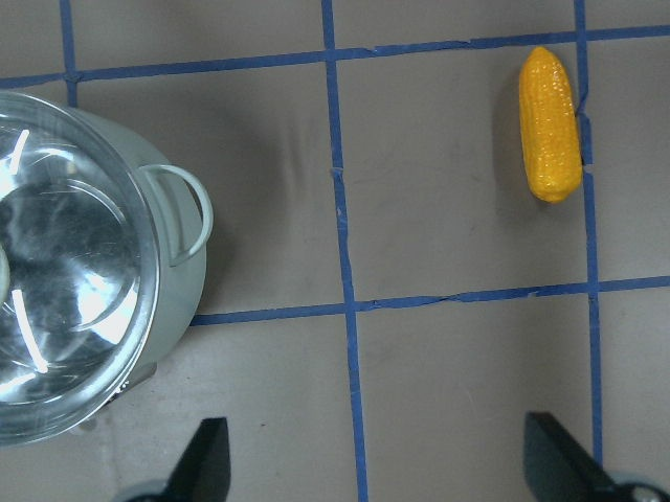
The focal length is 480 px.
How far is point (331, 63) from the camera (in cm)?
45.1
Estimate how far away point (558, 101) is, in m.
0.423
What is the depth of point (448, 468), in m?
0.479
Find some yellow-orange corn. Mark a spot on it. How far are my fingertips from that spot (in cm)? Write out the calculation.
Where the fingertips would meet: at (374, 429), depth: about 16.0 cm
Yellow-orange corn: at (550, 140), depth: about 42.4 cm
Ahead = object depth - fingertip depth = 42.4 - 16.0 = 26.4 cm
Right of the fingertips: about 17.2 cm
Down from the fingertips: about -15.4 cm
Straight-line distance = sqrt(ahead^2 + right^2 + down^2) = sqrt(26.4^2 + 17.2^2 + (-15.4)^2) = 35.1 cm
